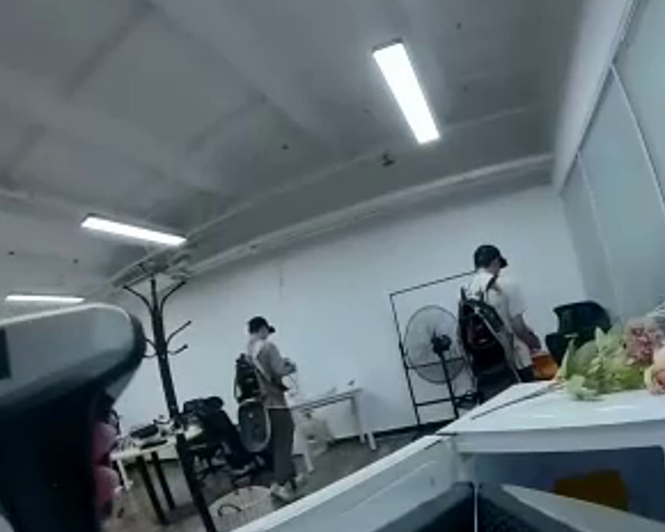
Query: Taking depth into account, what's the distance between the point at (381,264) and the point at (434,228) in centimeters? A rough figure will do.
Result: 85 cm
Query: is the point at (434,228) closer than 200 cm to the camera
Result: no
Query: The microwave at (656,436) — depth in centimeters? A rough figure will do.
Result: 25 cm
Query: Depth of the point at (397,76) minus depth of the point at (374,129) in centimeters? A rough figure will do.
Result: -195 cm
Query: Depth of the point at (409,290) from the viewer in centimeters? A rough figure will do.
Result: 438 cm
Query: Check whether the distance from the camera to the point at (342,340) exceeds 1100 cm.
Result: no
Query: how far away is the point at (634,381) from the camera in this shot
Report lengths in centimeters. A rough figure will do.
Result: 37 cm
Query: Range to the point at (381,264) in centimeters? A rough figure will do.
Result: 465 cm
